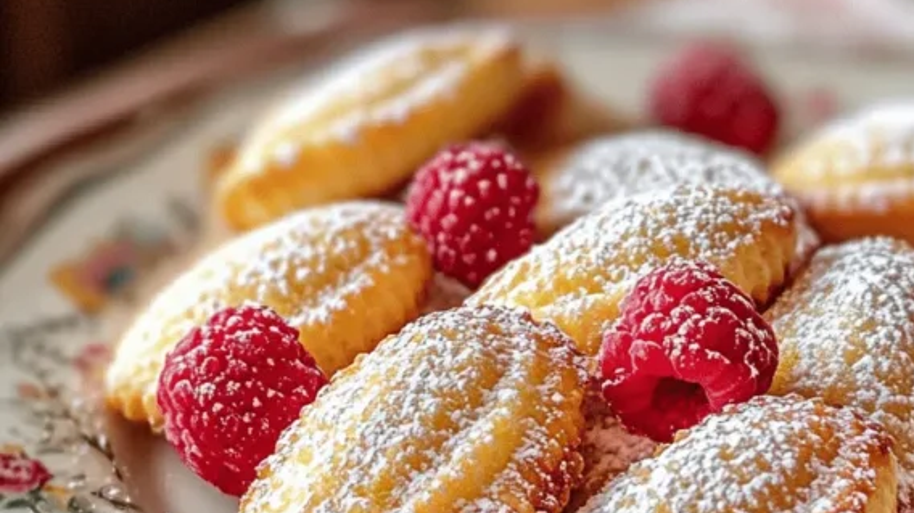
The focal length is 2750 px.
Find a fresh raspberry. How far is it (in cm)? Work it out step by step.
Pixel: (234, 393)
Edges: (198, 473), (271, 311)
Apparent size = sqrt((271 - 198)**2 + (473 - 311)**2) = 178 px
Real size ~ 2.7 cm
Depth = focal length * real size / apparent size = 2750 * 2.7 / 178 = 41.7 cm
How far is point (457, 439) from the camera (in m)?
0.392
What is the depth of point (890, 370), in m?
0.411
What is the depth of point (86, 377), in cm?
46.3
